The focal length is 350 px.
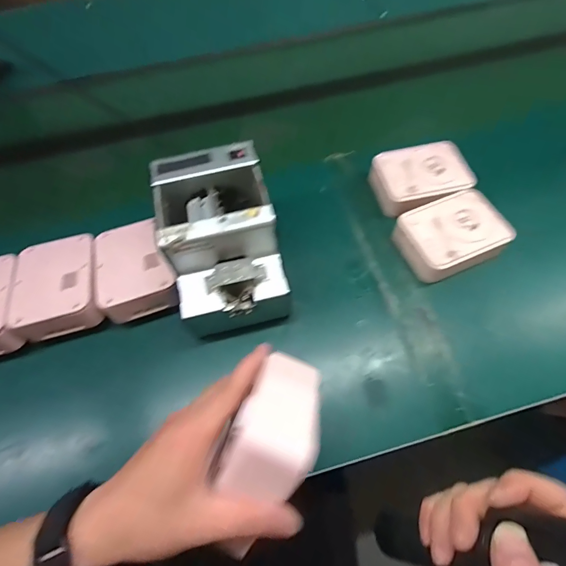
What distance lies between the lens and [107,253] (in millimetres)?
468

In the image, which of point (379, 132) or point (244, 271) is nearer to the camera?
point (244, 271)

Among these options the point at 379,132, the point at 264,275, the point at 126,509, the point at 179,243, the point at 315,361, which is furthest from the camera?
the point at 379,132

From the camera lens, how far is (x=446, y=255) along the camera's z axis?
457mm

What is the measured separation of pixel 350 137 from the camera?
30.37 inches

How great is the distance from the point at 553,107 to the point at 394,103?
0.309 m

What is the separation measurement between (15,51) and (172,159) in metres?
0.689

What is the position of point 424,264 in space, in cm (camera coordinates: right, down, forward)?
(18.6, -2.5, 46.6)

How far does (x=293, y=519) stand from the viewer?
23.4cm

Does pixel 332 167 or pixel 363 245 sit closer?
pixel 363 245

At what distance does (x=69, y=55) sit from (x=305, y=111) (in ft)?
2.066

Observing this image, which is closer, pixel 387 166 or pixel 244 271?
pixel 244 271

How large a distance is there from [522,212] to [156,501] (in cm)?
71.9

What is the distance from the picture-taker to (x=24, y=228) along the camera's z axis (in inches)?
30.08

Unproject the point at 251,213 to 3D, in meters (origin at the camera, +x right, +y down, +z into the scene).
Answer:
(-0.033, -0.075, 0.373)

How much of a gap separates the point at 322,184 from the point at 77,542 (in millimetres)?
508

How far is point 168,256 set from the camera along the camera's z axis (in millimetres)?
373

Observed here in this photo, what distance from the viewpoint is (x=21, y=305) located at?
0.430 metres

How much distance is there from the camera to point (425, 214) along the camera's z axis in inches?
19.10

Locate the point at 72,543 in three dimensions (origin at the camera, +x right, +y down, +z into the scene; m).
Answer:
(-0.134, 0.165, 0.230)

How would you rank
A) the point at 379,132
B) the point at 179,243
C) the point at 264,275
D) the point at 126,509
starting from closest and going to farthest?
the point at 126,509 → the point at 179,243 → the point at 264,275 → the point at 379,132

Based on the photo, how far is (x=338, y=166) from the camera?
59.1 cm

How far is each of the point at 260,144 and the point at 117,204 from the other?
0.312m
